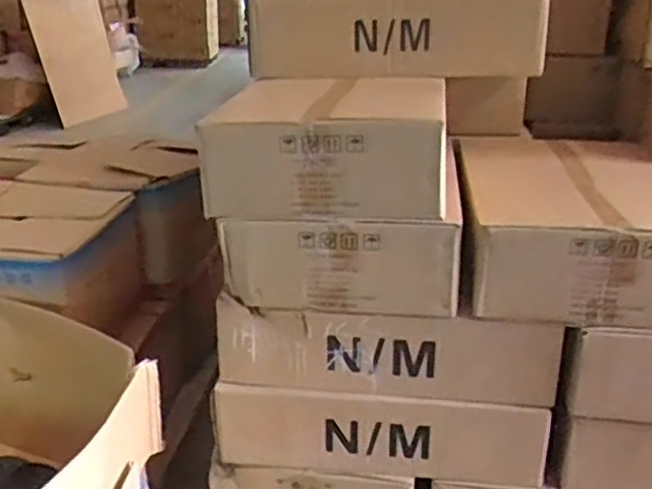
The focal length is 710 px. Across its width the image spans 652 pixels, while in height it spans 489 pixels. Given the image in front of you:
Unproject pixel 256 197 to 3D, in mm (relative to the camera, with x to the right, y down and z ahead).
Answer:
(-131, -89, 1321)

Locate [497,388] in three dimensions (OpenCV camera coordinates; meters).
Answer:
(0.331, 0.279, 1.389)

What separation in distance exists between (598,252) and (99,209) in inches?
48.83

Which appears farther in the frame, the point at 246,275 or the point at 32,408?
the point at 32,408

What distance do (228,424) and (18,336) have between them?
0.536 m

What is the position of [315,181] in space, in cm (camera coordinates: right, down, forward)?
(-2.0, -11.5, 130.2)

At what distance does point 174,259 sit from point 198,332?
276 millimetres

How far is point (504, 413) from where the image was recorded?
1407 mm

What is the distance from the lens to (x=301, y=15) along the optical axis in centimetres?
164.1

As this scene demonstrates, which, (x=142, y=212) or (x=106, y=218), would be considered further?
(x=142, y=212)

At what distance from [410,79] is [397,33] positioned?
108 millimetres

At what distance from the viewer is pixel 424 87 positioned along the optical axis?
1600 mm

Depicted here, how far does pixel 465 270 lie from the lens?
1300 mm

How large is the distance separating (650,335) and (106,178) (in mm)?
1486

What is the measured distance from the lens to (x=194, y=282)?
2268 mm

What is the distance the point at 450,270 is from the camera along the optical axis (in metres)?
1.297

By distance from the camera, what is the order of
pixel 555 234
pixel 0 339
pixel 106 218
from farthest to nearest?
pixel 106 218
pixel 0 339
pixel 555 234

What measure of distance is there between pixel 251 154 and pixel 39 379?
2.587 feet

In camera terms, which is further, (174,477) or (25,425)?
(174,477)

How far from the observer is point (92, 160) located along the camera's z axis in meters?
2.245

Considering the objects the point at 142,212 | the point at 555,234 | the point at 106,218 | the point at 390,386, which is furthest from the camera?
the point at 142,212

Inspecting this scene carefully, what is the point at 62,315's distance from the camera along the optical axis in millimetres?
1554

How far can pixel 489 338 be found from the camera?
1.343 meters
